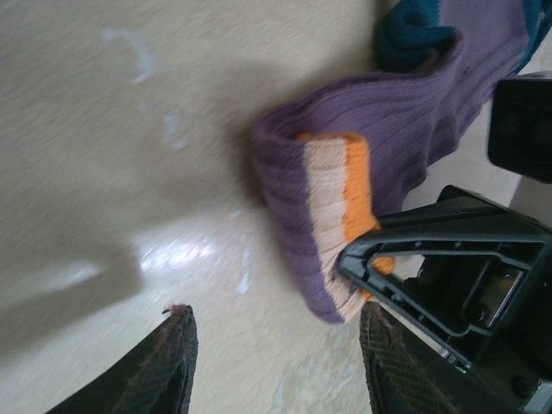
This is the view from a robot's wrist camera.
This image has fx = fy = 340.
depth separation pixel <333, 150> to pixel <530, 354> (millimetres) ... 43
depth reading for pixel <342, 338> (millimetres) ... 200
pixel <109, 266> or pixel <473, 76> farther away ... pixel <473, 76>
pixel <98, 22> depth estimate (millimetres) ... 80
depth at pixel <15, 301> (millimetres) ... 84
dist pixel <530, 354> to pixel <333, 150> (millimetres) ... 125
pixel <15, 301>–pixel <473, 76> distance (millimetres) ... 247
